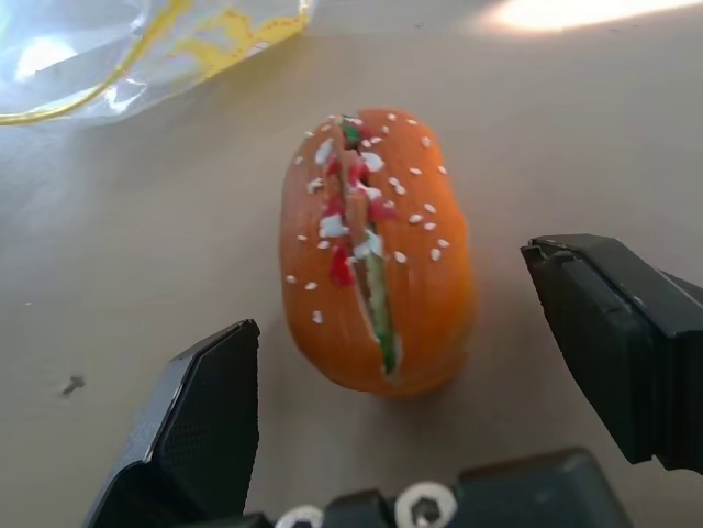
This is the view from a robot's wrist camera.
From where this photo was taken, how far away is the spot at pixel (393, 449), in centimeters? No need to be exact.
10
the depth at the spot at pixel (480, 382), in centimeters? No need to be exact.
10
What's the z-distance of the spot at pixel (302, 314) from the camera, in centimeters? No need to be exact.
9
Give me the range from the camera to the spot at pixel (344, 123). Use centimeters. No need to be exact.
10
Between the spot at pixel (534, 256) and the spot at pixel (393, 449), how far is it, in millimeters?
53
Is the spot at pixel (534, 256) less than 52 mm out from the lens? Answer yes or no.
No
